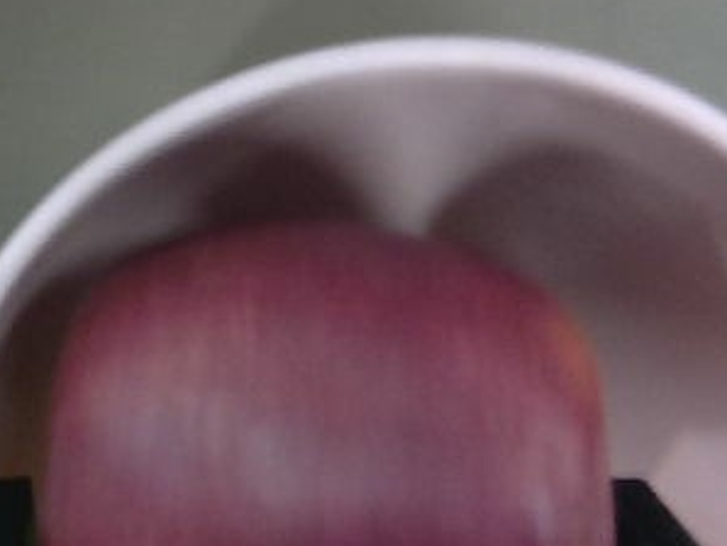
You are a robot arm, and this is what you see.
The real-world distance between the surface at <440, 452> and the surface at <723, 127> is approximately 7.5 cm.
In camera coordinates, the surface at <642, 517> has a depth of 14.1 cm.
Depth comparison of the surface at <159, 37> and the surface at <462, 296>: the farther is the surface at <159, 37>.
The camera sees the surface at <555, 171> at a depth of 18.0 cm.
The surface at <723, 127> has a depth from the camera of 17.3 cm.
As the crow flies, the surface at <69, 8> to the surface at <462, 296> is 7.6 cm.
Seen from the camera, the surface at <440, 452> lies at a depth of 12.8 cm.
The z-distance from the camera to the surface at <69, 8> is 16.7 cm.
